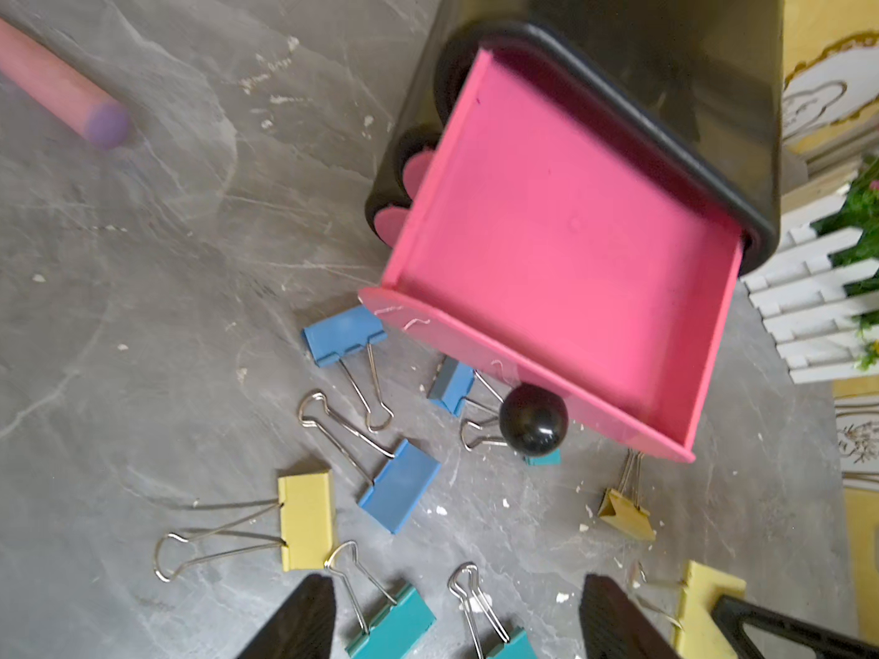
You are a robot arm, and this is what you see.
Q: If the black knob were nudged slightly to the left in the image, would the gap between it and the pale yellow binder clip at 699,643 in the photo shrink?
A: no
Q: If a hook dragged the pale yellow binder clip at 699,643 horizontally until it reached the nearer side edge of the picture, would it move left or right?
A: right
